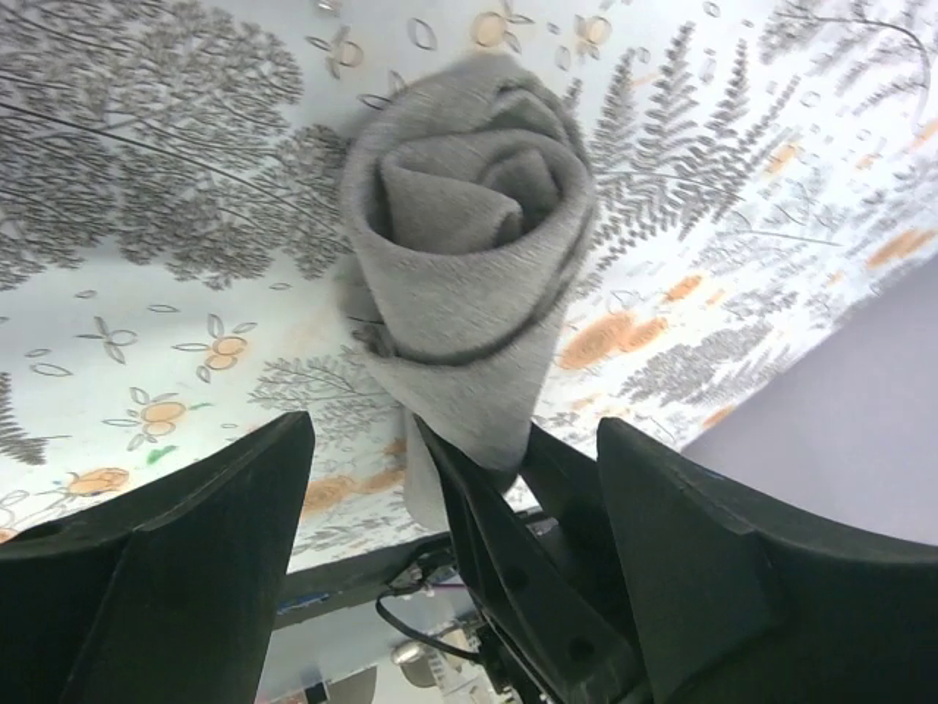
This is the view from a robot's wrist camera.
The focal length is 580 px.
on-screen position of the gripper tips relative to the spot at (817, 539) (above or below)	above
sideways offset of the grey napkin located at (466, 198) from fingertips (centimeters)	right by 0.3
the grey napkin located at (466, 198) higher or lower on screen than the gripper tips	higher
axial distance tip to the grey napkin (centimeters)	3.6
